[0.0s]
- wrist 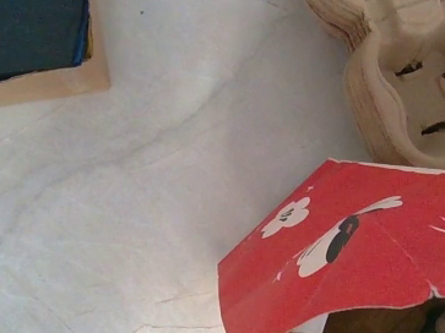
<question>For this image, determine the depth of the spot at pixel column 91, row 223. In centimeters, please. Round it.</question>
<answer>35</answer>
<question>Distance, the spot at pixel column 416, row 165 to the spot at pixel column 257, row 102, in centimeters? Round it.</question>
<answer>13</answer>
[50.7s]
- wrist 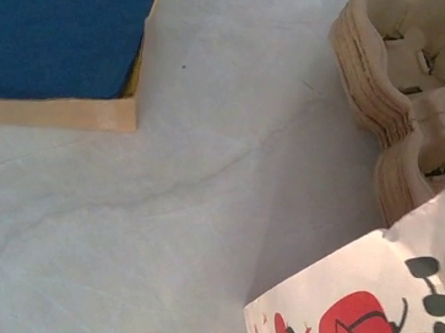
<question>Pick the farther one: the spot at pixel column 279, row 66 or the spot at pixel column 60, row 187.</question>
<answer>spot at pixel column 279, row 66</answer>
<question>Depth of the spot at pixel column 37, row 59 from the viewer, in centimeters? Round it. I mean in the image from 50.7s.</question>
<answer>32</answer>
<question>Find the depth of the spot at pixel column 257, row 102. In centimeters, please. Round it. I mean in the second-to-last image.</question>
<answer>37</answer>
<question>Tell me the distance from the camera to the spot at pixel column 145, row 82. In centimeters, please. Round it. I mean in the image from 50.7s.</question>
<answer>37</answer>
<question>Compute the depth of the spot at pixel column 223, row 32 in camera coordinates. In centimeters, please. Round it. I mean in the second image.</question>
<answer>39</answer>
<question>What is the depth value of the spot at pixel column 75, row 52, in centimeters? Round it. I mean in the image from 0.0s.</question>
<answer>31</answer>
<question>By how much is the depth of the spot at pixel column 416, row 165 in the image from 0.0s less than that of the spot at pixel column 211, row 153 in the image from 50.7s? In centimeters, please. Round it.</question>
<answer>8</answer>
